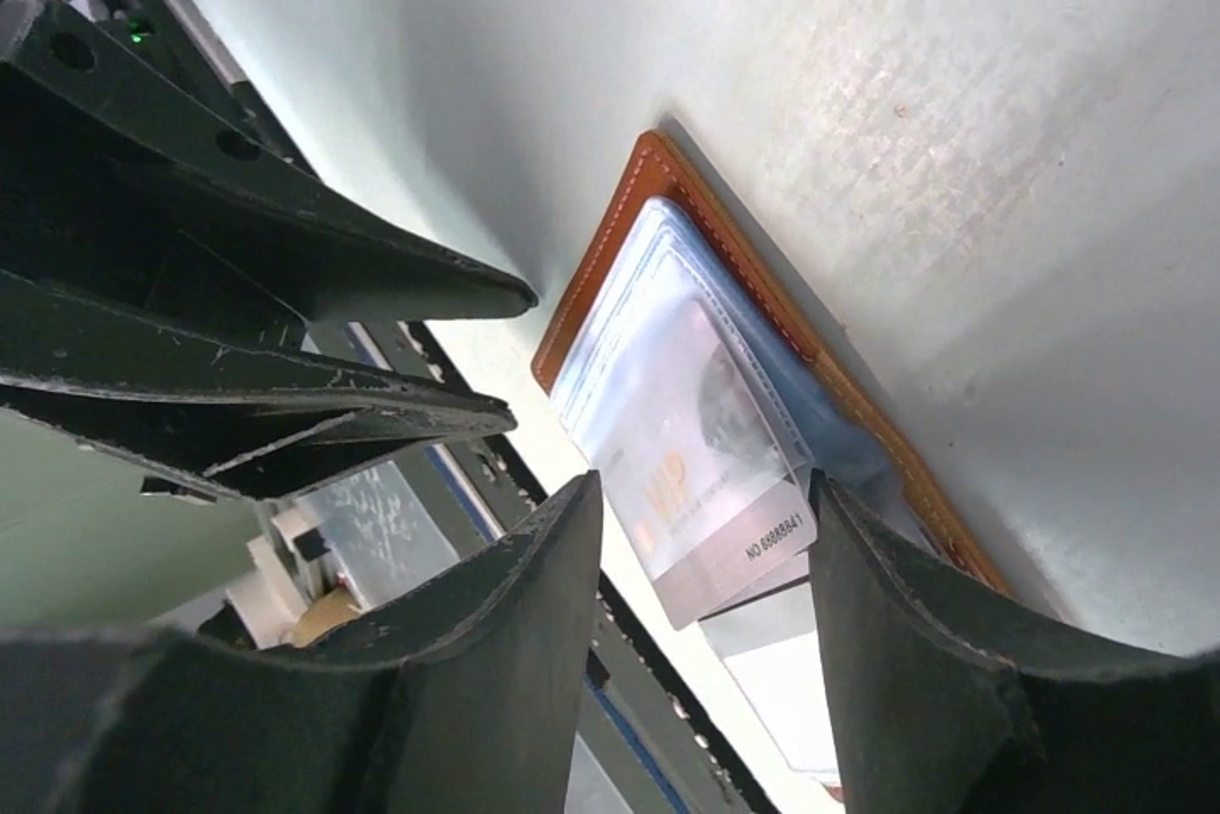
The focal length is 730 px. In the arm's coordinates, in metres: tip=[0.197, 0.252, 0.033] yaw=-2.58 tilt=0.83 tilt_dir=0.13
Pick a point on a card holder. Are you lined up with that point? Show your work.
Card holder: pixel (661, 173)
Going straight down, the gripper lands at: (730, 472)
Gap right in the picture ≈ -0.033 m
Gap up in the picture ≈ 0.054 m
Picture right, in the arm's axes = (cos(yaw), sin(yaw)) = (cos(-2.58), sin(-2.58)) = (-0.846, -0.533)
Picture up, in the arm's axes = (-sin(yaw), cos(yaw)) = (0.533, -0.846)
Move = gap right × picture right + gap up × picture up = -0.033 × (-0.846, -0.533) + 0.054 × (0.533, -0.846) = (0.057, -0.028) m
Goal = tip + move = (0.197, 0.252) + (0.057, -0.028) = (0.254, 0.224) m
Distance to move = √(0.057² + (-0.028)²) = 0.064 m
Lined up (within 0.02 m)? 0.064 ≥ 0.02, so no
